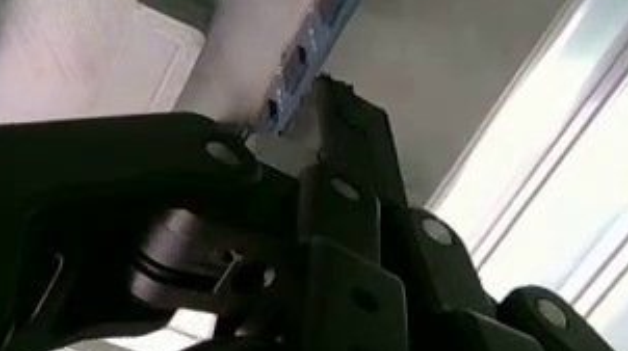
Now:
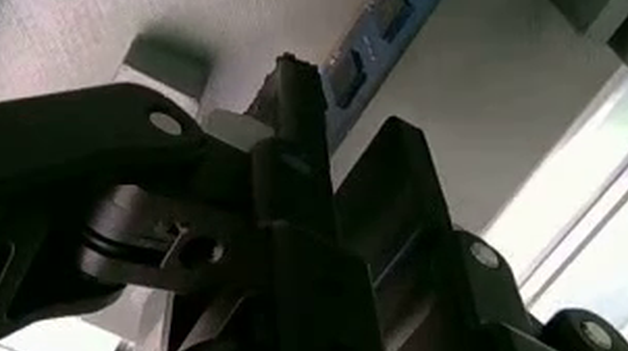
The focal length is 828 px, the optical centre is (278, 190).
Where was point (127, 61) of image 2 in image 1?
[140, 0]
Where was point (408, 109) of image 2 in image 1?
[391, 34]
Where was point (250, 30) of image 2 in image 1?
out of view
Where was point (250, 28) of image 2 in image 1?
out of view
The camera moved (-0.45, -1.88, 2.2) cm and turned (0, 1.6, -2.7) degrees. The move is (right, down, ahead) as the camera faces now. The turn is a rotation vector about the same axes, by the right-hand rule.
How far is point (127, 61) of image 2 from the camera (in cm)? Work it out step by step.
Match in image 1: (140, 0)
Lens distortion: small
With the camera's turn undone = (140, 0) rotated by (0, -1.6, 2.7) degrees = (125, -8)
Parallax in y = -8 - 61 = -69 px
Pixels from centre = -8 - 190 = -198 px
Depth = (focal length × move down - pixels from centre × move ahead) / parallax = (828 × (-1.88) - (-198) × 2.2) / (-69) = (-1556.64 - (-435.6)) / (-69) = -1121.04 / (-69) = 16.2 cm
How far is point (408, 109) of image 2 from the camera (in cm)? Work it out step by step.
Match in image 1: (391, 34)
Lens distortion: small
With the camera's turn undone = (391, 34) rotated by (0, -1.6, 2.7) degrees = (375, 39)
Parallax in y = 39 - 109 = -70 px
Pixels from centre = 39 - 190 = -151 px
Depth = (focal length × move down - pixels from centre × move ahead) / parallax = (828 × (-1.88) - (-151) × 2.2) / (-70) = (-1556.64 - (-332.2)) / (-70) = -1224.44 / (-70) = 17.5 cm
